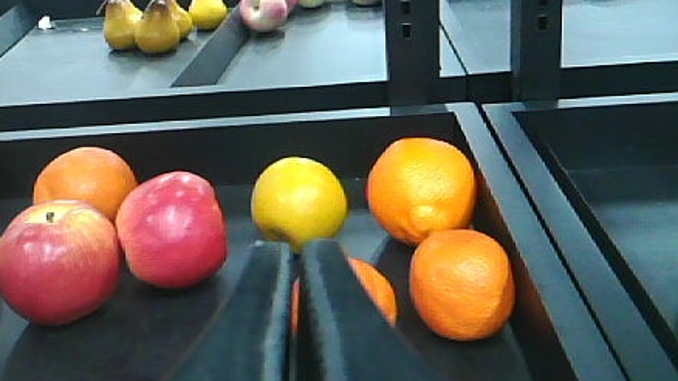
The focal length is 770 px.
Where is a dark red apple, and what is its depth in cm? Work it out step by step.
Position in the image: (58, 256)
Edge pixels: (56, 200), (56, 324)
Size in the image = 324 − 200 = 124 px
Physical size ≈ 9.5 cm
Depth = focal length × physical size / size in the image = 770 × 9.5 / 124 = 59.0 cm
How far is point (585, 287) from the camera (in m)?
0.487
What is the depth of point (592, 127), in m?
0.769
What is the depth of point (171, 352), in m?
0.564
